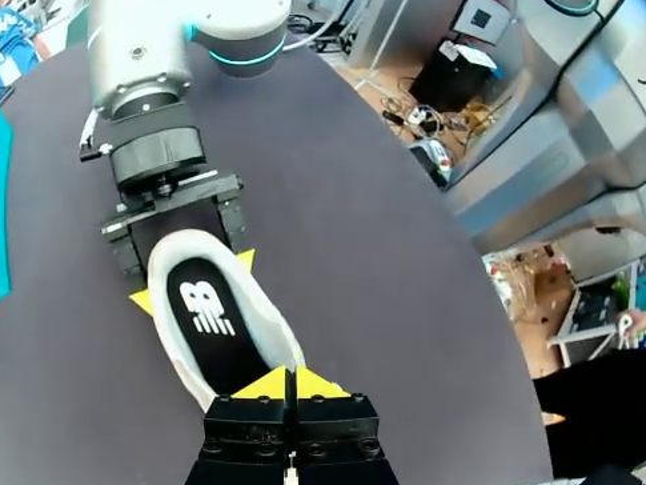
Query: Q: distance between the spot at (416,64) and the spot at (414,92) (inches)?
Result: Straight line: 14.5 inches.
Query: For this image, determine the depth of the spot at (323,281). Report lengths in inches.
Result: 12.7 inches.
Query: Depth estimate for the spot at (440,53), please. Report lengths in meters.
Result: Its depth is about 1.442 meters.
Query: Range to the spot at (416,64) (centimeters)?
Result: 188.4 centimeters from the camera.
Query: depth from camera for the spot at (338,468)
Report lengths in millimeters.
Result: It's roughly 58 millimeters from the lens.
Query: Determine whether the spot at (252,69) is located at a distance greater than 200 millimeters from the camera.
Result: yes
